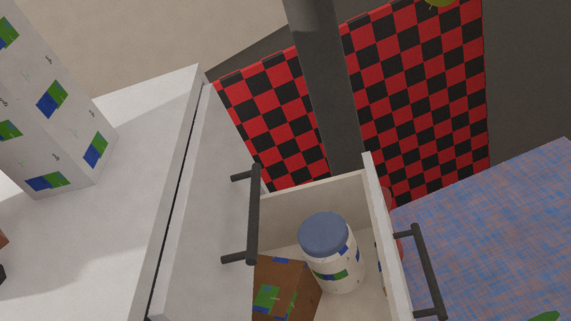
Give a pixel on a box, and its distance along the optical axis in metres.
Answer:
(284,290), 0.546 metres

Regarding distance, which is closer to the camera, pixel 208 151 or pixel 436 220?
pixel 208 151

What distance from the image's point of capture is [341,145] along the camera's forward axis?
0.636 m

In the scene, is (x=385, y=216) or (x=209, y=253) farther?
(x=385, y=216)

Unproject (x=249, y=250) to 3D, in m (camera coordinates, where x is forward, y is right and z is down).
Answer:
(0.393, -0.033, 0.083)

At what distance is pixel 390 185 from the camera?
4.288ft

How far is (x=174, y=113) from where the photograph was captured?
0.445 meters

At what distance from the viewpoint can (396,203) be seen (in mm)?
1363

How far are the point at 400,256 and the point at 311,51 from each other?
45.1 centimetres

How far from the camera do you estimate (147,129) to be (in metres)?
0.440

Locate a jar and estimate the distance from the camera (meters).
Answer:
(331,252), 0.542 meters

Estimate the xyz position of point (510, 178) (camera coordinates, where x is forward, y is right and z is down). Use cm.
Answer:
(87.2, 45.8, 3.7)

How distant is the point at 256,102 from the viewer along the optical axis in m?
1.031

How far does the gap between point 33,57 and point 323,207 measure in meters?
0.419

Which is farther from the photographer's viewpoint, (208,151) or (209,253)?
(208,151)

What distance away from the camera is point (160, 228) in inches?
13.23

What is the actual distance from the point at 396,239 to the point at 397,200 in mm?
557

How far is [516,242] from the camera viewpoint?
30.34 inches

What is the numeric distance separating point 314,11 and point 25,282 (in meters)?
0.406
